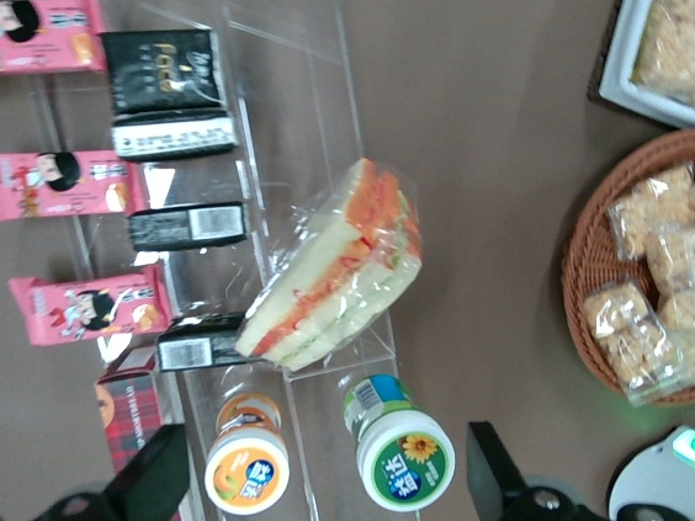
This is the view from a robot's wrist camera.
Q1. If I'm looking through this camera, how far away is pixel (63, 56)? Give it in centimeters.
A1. Pixel (63, 56) sits about 35.5cm away.

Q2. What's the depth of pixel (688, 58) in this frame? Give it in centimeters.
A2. Around 43.0cm.

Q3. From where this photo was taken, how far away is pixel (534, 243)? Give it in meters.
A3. Estimated at 0.508m.

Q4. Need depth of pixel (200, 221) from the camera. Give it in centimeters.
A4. Somewhere near 31.2cm.

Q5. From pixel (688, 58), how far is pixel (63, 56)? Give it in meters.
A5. Just about 0.534m.

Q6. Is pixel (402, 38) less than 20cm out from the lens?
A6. no

